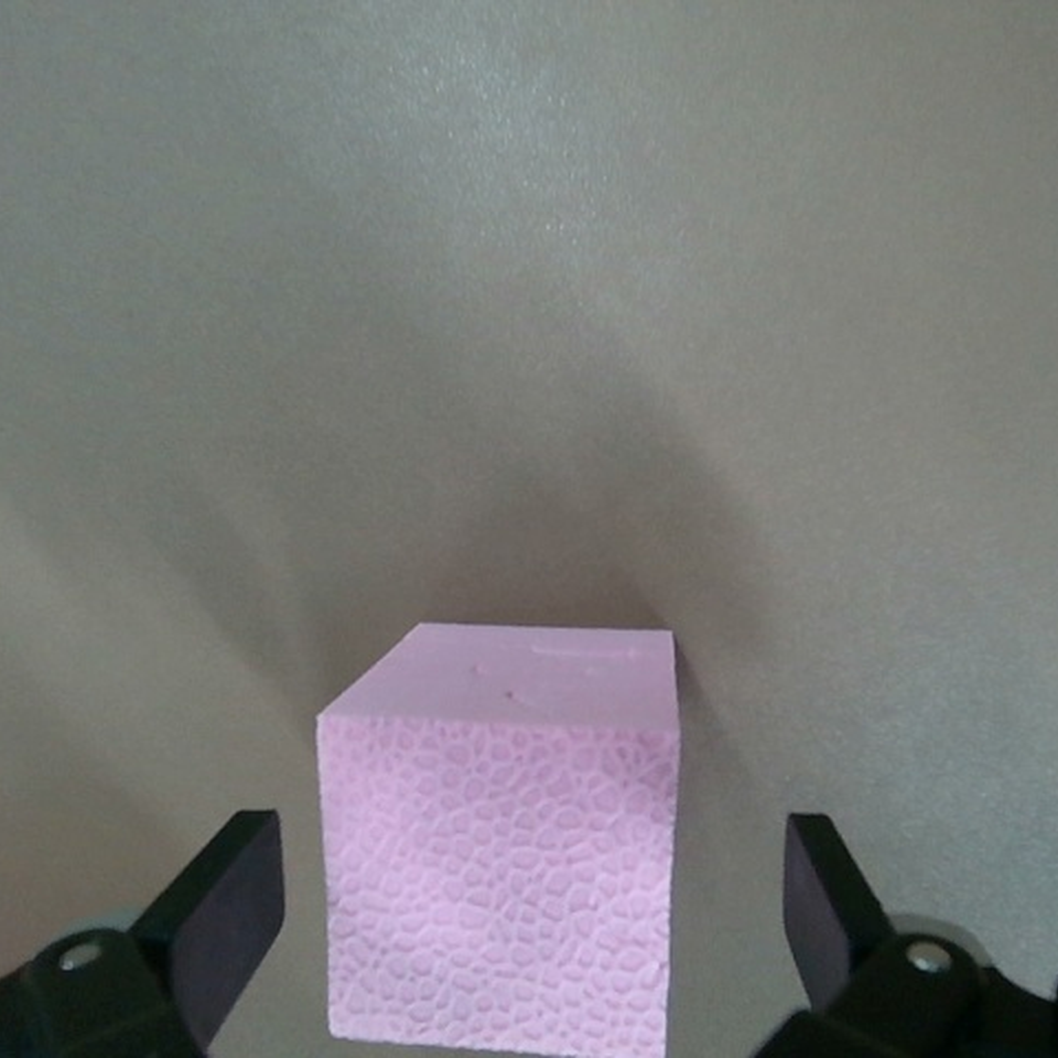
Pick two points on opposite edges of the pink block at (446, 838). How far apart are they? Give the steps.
Actual size ≈ 5.8 cm
Edge pixels: (325, 834), (671, 846)
Apparent size = √((671 − 325)² + (846 − 834)²) = 346 px
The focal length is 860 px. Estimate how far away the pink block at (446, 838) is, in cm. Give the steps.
Depth = focal length × actual size ÷ apparent size = 860 × 5.8 ÷ 346 = 14.4 cm
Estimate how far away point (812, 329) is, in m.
0.186
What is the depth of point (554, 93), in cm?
18.3
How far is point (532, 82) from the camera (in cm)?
18.3
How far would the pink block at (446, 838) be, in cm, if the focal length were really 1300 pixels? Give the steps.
Depth = focal length × actual size ÷ apparent size = 1300 × 5.8 ÷ 346 = 21.8 cm
